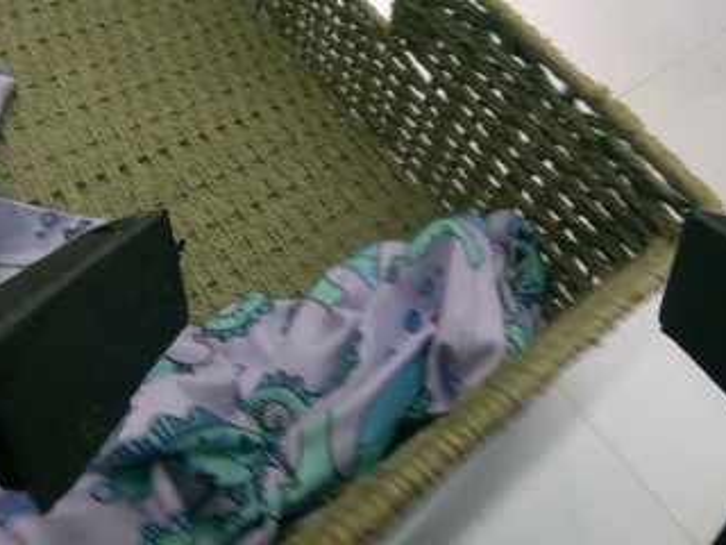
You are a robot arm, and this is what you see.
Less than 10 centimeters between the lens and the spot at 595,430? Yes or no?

No.

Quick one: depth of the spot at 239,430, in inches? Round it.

Approximately 5 inches.

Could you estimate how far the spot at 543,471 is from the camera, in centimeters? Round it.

Approximately 21 centimeters.

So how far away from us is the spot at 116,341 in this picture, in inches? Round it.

Approximately 3 inches.

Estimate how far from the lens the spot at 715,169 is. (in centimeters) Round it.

Approximately 32 centimeters.

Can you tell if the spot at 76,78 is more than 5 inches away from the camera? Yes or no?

Yes.

